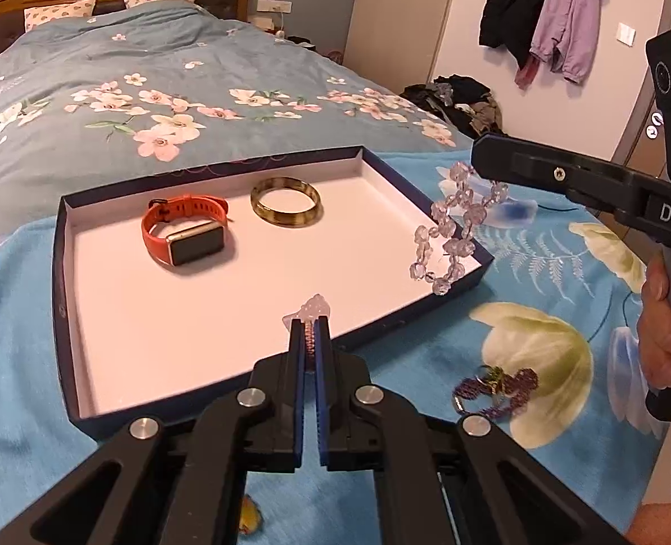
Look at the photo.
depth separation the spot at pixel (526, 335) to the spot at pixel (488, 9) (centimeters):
95
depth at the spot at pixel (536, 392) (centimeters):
21
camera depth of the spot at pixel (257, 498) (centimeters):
14
